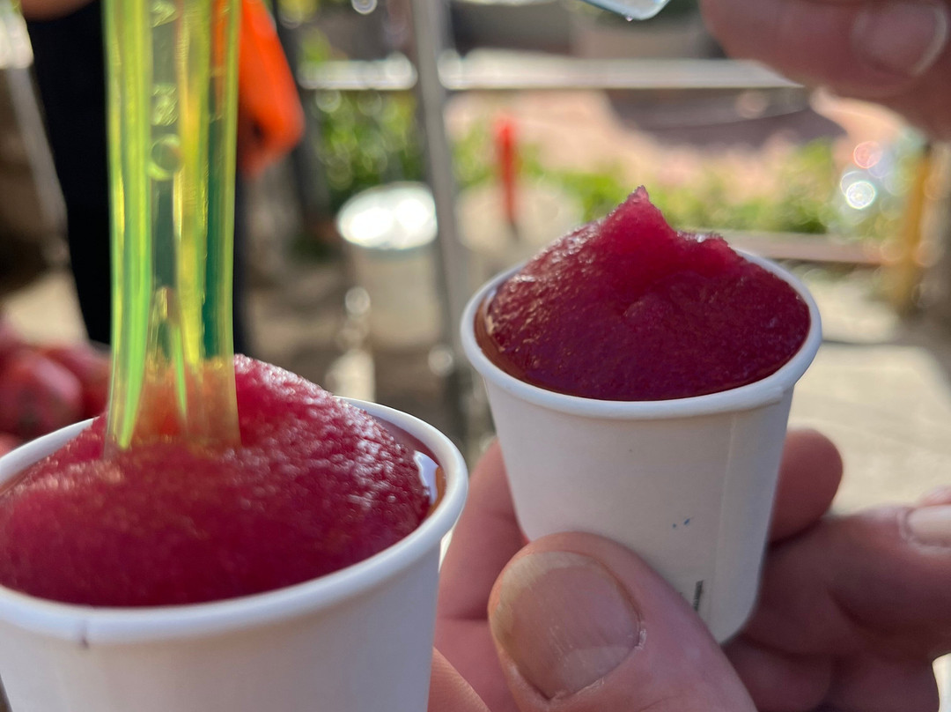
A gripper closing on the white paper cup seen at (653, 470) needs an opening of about 45 millimeters.
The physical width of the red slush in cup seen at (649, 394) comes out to 49 millimeters.
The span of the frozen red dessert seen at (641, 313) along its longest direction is 46 millimeters.
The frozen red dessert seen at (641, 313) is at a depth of 187 millimeters.
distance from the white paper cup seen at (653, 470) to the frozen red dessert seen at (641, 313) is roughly 22 millimeters
